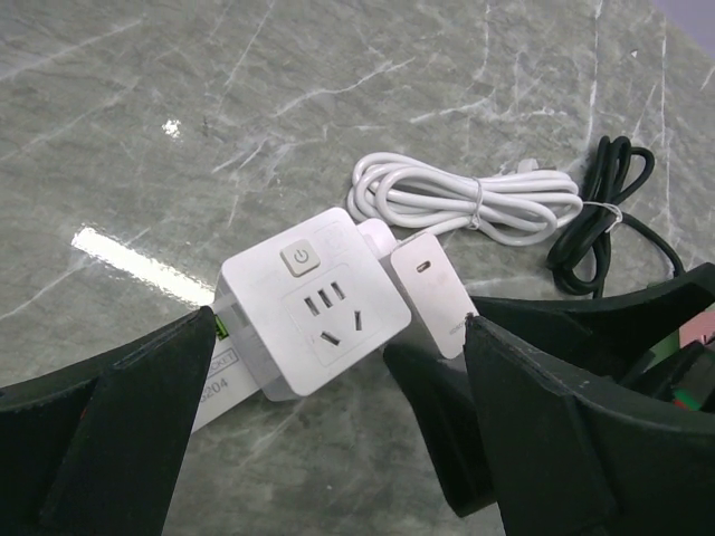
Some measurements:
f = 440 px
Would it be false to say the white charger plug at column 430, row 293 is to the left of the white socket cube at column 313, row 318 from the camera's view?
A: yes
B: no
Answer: A
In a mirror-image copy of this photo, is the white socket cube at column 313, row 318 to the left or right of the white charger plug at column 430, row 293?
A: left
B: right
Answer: B
